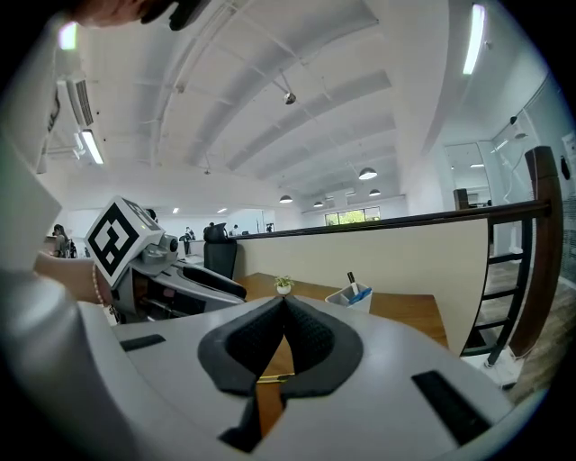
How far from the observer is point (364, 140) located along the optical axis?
133.51 inches

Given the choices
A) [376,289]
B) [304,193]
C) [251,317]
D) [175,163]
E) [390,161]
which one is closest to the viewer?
[251,317]

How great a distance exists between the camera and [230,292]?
0.169 metres

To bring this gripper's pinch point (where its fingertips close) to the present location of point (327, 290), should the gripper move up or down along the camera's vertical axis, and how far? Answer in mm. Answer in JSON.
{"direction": "down", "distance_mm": 233}

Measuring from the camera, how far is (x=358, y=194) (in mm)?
5572

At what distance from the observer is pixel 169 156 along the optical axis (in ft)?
9.755

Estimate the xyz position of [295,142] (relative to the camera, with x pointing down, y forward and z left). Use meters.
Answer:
(-2.555, 3.675, -0.264)

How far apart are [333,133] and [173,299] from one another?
14.559 ft

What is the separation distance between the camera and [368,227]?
0.533m

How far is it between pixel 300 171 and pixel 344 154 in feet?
5.831

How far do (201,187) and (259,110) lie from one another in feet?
10.516

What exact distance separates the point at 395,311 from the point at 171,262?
0.560 metres

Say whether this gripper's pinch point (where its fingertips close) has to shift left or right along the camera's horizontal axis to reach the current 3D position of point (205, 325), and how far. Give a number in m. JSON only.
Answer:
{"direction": "left", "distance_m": 0.034}

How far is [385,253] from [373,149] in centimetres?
494.7

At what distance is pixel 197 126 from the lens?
2397 millimetres

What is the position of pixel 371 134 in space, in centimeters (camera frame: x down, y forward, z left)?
(-274.7, 314.8, -248.2)

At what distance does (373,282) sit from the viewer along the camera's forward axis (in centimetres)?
48.9

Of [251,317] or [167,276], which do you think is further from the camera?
[167,276]

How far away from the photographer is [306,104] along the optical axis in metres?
2.423

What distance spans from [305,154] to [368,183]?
317.9cm

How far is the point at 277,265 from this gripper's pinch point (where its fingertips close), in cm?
76.7

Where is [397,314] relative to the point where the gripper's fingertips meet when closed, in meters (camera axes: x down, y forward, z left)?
(0.209, 0.193, -0.340)

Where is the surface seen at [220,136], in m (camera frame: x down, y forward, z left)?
(-2.427, 2.992, 1.745)

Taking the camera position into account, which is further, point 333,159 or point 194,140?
point 333,159

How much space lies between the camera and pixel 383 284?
46.0 centimetres

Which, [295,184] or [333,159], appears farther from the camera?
[295,184]

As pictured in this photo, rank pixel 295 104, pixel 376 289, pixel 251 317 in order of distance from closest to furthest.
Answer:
1. pixel 251 317
2. pixel 376 289
3. pixel 295 104
